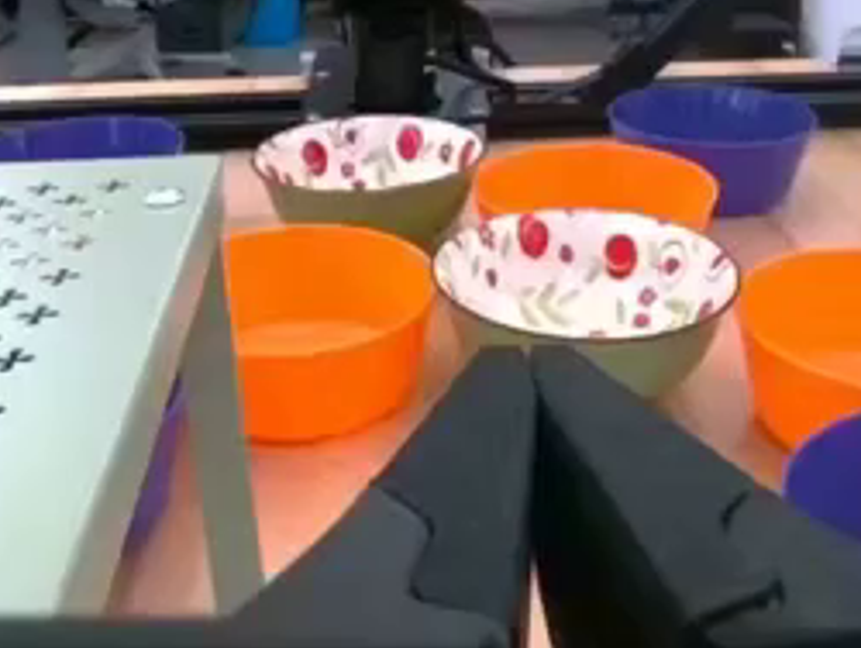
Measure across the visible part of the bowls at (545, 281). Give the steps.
Real size ≈ 11.8 cm
Edge pixels: (435, 257), (721, 321)
Size in pixels = √((721 - 435)² + (321 - 257)²) = 293 px
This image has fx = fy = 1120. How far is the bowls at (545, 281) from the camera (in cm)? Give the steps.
Distance = focal length × real size / size in pixels = 1120 × 11.8 / 293 = 45.1 cm
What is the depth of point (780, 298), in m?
0.465
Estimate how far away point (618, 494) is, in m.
0.073
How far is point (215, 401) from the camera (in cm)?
29.9
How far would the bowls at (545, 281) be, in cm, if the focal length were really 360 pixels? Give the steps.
Distance = focal length × real size / size in pixels = 360 × 11.8 / 293 = 14.5 cm
